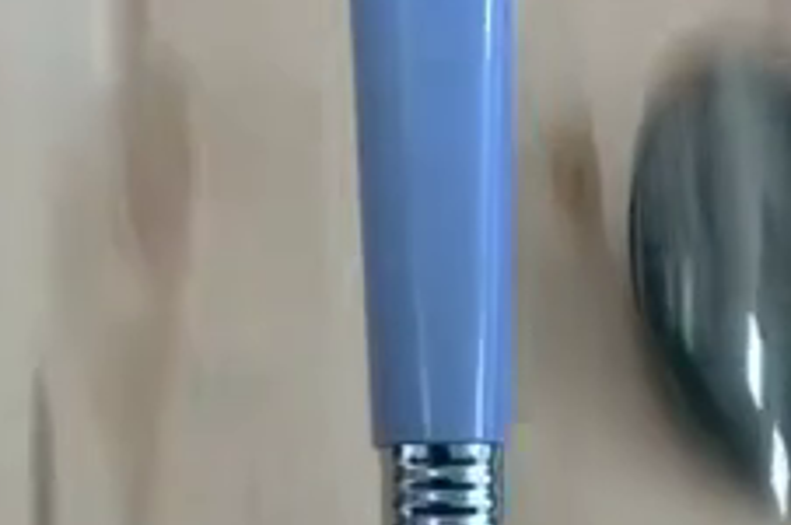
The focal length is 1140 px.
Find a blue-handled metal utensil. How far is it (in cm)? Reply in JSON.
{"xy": [435, 141], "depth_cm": 10.3}
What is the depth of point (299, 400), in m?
0.169
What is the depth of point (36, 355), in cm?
16.8
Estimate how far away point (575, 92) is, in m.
0.186
